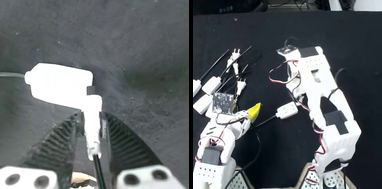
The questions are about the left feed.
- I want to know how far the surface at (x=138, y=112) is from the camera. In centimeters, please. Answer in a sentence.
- The range from the camera to the surface at (x=138, y=112) is 17.3 cm.
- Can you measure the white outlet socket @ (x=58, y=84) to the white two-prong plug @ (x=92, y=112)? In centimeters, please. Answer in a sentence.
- A string stretched from the white outlet socket @ (x=58, y=84) to the white two-prong plug @ (x=92, y=112) would measure 4.0 cm.
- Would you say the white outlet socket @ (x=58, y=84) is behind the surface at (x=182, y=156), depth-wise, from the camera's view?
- No.
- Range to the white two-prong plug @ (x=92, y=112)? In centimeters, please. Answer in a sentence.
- By my estimate, the white two-prong plug @ (x=92, y=112) is 12.7 cm from the camera.
